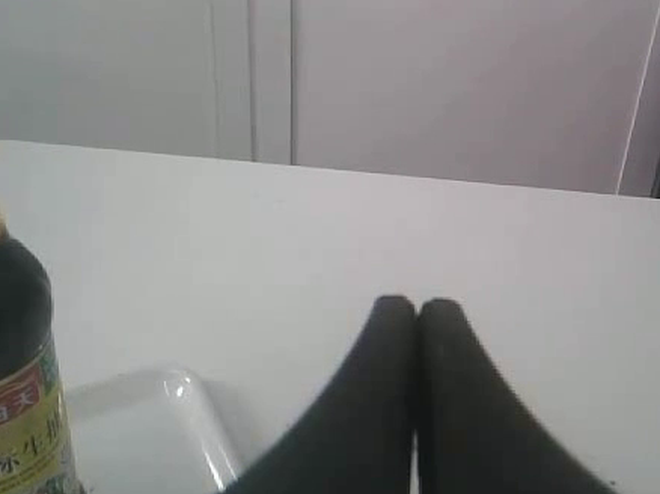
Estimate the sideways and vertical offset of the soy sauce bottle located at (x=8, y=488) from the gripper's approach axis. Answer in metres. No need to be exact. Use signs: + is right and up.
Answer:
(-0.17, -0.17)
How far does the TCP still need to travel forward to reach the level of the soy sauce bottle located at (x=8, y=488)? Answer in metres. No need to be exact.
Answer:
0.14
